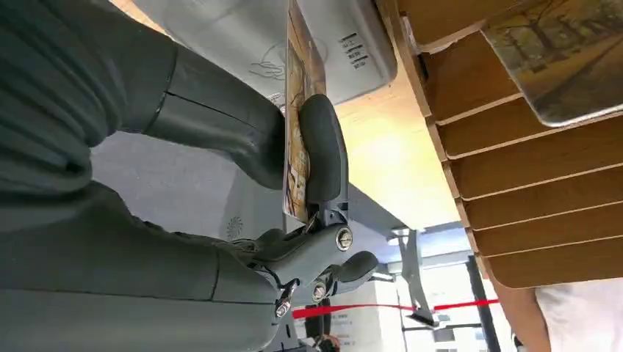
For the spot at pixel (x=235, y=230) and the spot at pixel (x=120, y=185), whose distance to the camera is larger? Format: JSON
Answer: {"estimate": "spot at pixel (x=120, y=185)"}
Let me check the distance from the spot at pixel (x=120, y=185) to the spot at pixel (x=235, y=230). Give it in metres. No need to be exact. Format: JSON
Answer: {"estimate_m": 1.2}
